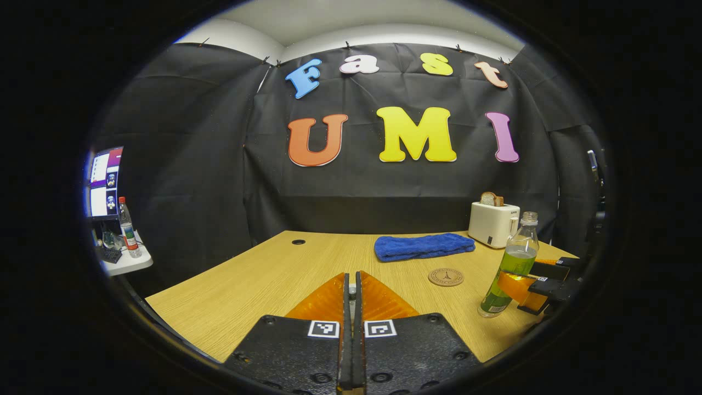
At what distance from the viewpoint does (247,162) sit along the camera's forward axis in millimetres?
815

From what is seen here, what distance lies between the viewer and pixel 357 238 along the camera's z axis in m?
0.683

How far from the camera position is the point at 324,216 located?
0.767 m

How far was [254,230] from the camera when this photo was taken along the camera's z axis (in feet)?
2.779

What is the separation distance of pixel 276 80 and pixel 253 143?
547mm

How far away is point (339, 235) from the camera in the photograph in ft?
2.431

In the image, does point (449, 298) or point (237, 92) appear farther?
point (237, 92)

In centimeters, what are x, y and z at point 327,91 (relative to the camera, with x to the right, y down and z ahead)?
(-12.1, -66.3, 76.3)

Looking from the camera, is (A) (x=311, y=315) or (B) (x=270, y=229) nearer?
(A) (x=311, y=315)

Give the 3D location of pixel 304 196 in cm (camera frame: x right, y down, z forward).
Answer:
(-20.8, -1.9, 77.9)

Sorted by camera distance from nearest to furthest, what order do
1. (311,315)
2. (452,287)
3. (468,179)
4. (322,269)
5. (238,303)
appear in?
(311,315)
(238,303)
(452,287)
(322,269)
(468,179)

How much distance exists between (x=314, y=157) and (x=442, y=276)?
723mm

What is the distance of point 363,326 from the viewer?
0.066 metres

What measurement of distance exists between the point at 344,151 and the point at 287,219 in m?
0.461

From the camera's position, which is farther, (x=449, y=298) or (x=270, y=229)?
(x=270, y=229)

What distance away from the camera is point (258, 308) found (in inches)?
8.88

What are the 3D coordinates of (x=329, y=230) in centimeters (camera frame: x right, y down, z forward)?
(-9.3, 15.1, 76.9)

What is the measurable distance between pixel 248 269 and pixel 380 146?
27.66 inches

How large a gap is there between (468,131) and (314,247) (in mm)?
843

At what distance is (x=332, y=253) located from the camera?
527mm

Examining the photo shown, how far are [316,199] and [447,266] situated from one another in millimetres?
598

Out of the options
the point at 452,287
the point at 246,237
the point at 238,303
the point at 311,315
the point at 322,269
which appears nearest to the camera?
the point at 311,315

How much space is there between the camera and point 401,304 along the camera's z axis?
89 mm
